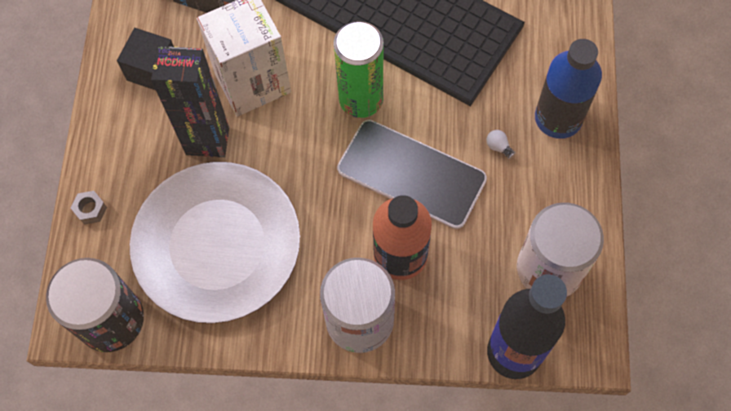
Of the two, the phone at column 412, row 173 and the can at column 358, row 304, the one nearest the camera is the can.
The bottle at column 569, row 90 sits 1.022 m from the camera.
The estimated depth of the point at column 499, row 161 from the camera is 1.114 m.
